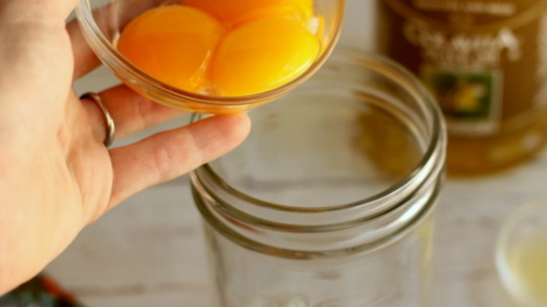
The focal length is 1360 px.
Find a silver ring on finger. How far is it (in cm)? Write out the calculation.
Location: (106, 114)
Endpoints: (91, 92), (113, 140)
Apparent span = √((113 − 91)² + (140 − 92)²) = 53 px
Real span ≈ 2.0 cm
Distance from the camera = focal length × real span ÷ apparent span = 1360 × 2.0 ÷ 53 = 51.3 cm
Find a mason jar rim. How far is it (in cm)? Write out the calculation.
Location: (348, 208)
Endpoints: (227, 216), (442, 120)
Apparent span = √((442 − 227)² + (216 − 120)²) = 235 px
Real span ≈ 8.3 cm
Distance from the camera = focal length × real span ÷ apparent span = 1360 × 8.3 ÷ 235 = 48.0 cm
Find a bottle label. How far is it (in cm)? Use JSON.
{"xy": [477, 53], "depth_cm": 57.6}
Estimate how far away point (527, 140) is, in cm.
62.5
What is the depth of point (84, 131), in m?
0.497
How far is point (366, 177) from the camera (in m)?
0.595
